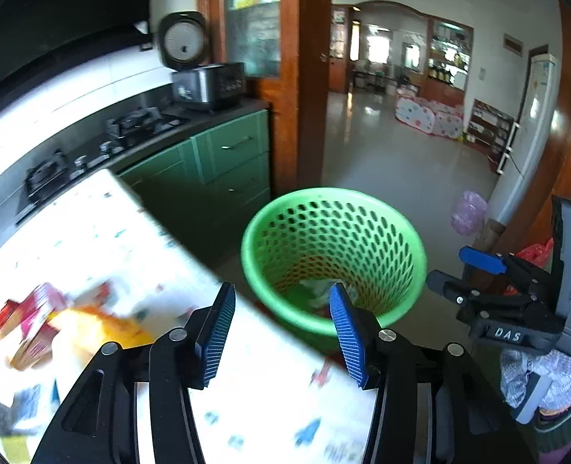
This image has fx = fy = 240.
[request] Seen from the camera, which is farther off, point (207, 173) or point (429, 86)?
[reply] point (429, 86)
[request] Say the depth of point (314, 170). Roughly is fine. Don't use digits.
[reply] one hundred thirty centimetres
[request] farther from camera: point (202, 382) than point (272, 338)?
[reply] no
[request] Roughly how far is point (314, 170) from point (429, 86) in the actual scene? Roughly is fine. Don't use digits.
[reply] three hundred eighty-five centimetres
[request] How far into the scene is point (199, 238), counting from the camera? Roughly is fine. Don't use digits.
[reply] one hundred two centimetres
[request] Need depth of point (298, 161) from the camera. Roughly is fine. Don't use digits.
[reply] one hundred thirteen centimetres
